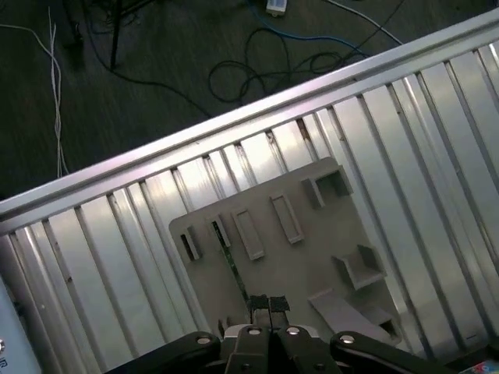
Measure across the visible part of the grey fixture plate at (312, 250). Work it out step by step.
Actual size ≈ 19.8 cm
Opposite edges: (205, 313), (371, 246)
Size in the image = sqrt((371 - 205)^2 + (313 - 246)^2) = 179 px
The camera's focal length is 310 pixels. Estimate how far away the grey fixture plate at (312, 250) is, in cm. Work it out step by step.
Depth = focal length * actual size / size in the image = 310 * 19.8 / 179 = 34.3 cm
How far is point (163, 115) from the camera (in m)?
1.19
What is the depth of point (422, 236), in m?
0.37
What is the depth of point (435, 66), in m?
0.38
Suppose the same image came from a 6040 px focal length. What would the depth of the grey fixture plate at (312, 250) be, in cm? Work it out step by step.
Depth = focal length * actual size / size in the image = 6040 * 19.8 / 179 = 668.1 cm
